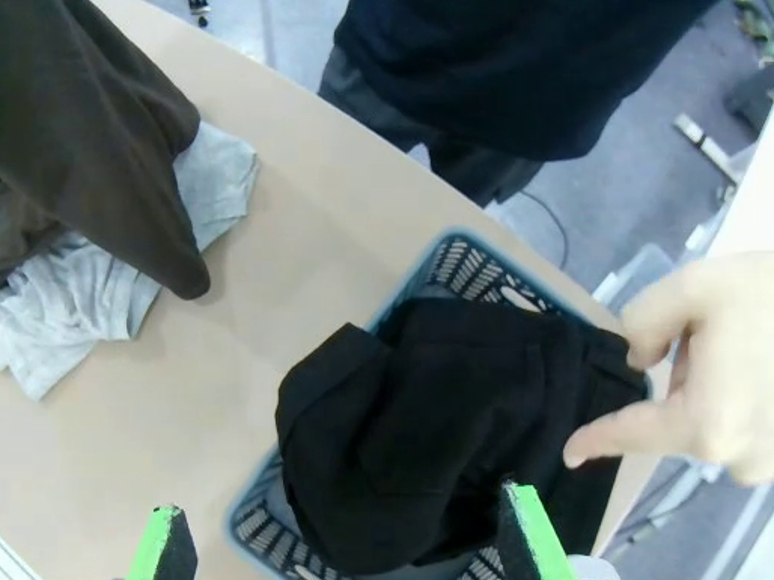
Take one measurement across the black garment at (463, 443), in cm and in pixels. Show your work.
Actual size ≈ 19.2 cm
Edge pixels: (449, 299), (474, 547)
Size in pixels = √((474 − 449)² + (547 − 299)²) = 249 px
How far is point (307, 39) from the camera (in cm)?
147.9
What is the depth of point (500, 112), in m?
0.575
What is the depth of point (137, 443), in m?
0.505
